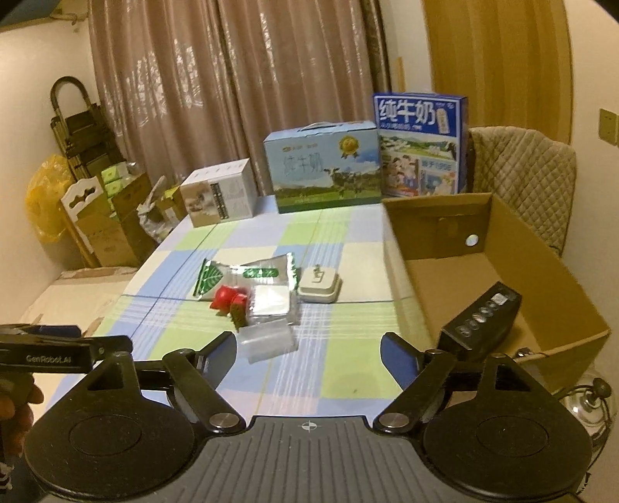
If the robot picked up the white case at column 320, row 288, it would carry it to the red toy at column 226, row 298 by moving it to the left in the frame.
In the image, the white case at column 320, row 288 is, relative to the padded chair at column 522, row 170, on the left.
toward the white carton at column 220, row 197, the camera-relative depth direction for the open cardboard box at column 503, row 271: farther
